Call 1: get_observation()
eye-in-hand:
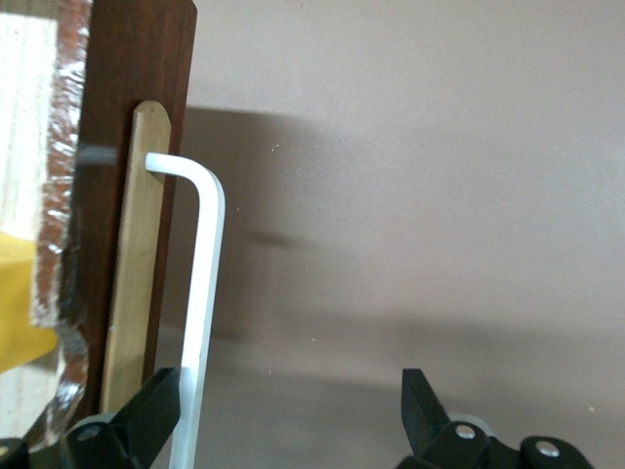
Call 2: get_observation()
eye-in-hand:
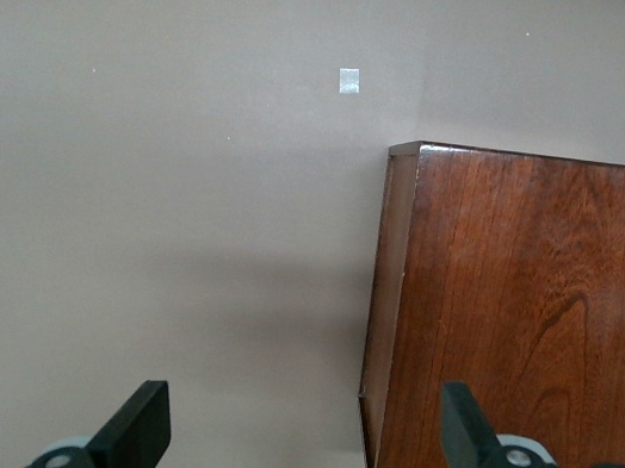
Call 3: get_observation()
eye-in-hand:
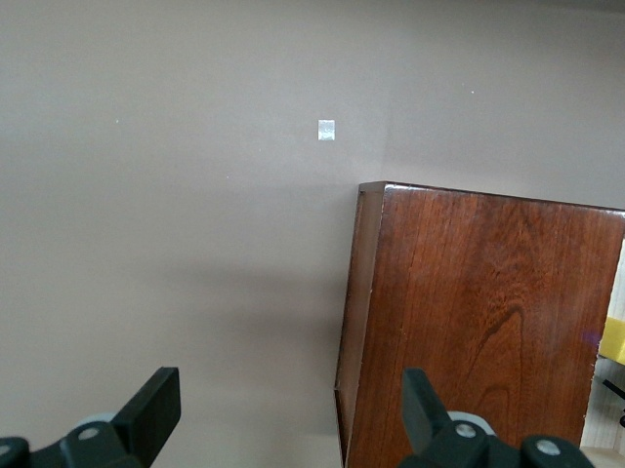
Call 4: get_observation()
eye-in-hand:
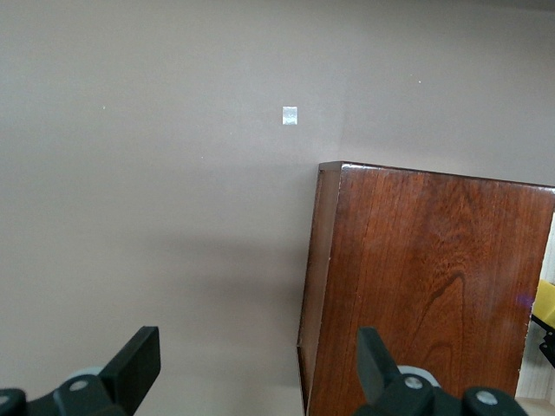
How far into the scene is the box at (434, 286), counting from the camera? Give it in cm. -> about 39.6 centimeters
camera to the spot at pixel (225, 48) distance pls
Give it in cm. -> about 55.7 centimeters
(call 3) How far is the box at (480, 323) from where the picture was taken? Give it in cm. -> about 39.7 centimeters
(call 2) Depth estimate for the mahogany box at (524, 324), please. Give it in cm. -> about 39.4 centimeters
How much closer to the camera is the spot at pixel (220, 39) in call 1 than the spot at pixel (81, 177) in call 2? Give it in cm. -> 30.6 centimeters
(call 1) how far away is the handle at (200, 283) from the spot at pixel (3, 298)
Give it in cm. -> about 9.0 centimeters
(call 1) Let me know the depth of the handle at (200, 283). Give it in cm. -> about 15.0 centimeters
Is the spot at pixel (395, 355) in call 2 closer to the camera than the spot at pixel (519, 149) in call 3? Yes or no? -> yes
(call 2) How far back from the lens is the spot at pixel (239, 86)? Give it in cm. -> about 57.3 centimeters
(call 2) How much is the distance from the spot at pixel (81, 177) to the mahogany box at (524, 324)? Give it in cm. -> about 54.1 centimeters
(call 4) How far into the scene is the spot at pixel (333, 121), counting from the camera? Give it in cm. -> about 57.6 centimeters
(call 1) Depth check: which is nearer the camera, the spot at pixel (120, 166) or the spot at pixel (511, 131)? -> the spot at pixel (120, 166)
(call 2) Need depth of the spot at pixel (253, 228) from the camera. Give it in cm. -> about 60.2 centimeters
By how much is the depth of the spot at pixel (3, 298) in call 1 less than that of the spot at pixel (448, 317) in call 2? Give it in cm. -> 23.4 centimeters
